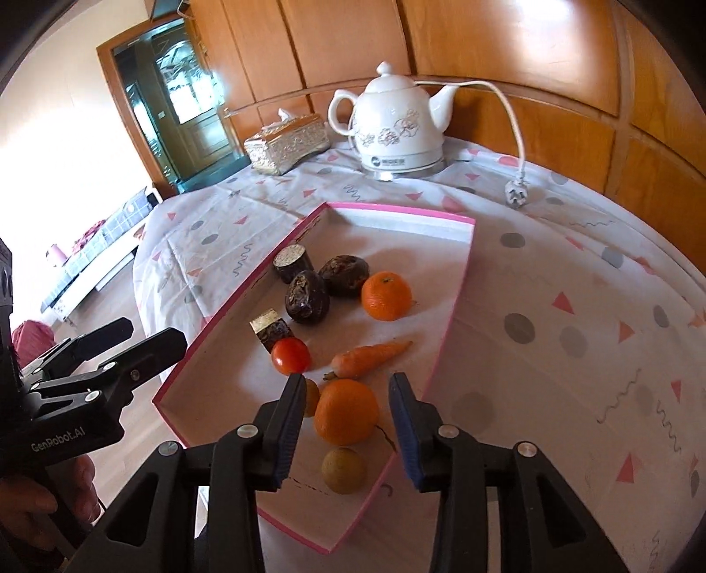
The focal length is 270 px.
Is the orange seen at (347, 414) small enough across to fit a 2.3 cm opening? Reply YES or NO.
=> NO
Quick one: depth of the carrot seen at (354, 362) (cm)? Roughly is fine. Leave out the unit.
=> 18
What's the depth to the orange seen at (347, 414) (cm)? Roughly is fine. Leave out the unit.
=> 14
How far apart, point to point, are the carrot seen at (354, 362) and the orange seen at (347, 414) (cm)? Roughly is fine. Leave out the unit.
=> 5
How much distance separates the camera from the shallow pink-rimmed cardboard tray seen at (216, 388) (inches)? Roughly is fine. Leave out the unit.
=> 8
